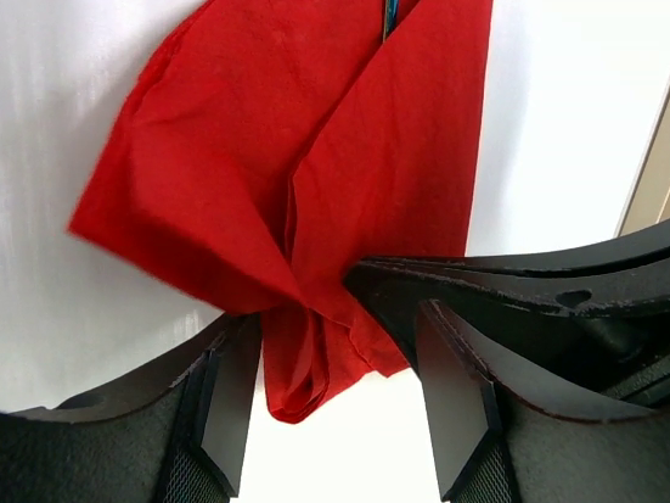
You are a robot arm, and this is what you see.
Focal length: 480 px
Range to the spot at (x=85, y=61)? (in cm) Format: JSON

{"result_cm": 12.0}

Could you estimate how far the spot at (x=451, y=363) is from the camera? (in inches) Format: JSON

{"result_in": 4.3}

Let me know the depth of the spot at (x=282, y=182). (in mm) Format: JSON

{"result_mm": 154}

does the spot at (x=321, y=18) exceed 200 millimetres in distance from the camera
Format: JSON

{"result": false}

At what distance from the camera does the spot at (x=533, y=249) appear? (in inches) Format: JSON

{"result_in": 10.1}

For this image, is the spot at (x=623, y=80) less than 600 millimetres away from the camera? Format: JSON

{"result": true}

